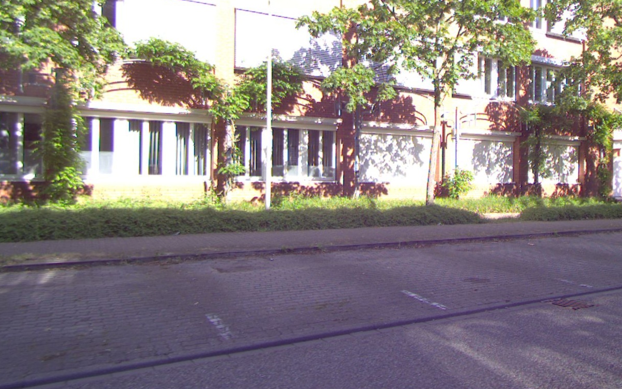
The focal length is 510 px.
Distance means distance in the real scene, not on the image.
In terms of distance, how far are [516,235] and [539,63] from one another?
48.6 ft

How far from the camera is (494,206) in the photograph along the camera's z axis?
20403mm

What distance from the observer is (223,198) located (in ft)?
53.5

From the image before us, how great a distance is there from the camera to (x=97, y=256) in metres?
8.47

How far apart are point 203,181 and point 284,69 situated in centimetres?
439

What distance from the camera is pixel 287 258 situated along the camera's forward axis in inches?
349

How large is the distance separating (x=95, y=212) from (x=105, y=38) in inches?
142

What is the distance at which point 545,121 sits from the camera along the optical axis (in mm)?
21872

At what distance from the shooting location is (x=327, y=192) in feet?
62.1

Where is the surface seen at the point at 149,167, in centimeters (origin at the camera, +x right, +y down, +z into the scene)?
(-513, -86, 1709)

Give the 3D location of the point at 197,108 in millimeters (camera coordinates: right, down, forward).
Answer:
(-3571, -2674, 16741)

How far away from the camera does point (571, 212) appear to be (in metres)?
16.9

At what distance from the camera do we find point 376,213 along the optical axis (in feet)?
44.9

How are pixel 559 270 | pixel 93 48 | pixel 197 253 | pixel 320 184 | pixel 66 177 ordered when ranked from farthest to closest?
pixel 320 184 > pixel 66 177 > pixel 93 48 > pixel 197 253 > pixel 559 270

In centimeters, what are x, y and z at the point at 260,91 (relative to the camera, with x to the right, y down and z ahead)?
(-157, -315, 1633)

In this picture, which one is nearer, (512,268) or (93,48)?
(512,268)

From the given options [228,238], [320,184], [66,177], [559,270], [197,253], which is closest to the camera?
[559,270]

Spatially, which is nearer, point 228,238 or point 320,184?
point 228,238

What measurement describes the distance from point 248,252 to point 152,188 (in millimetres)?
7529

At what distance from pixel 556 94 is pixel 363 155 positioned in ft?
29.8

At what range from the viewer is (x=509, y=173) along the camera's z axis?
22.9 meters

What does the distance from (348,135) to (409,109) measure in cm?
308

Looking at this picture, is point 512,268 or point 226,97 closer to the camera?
point 512,268
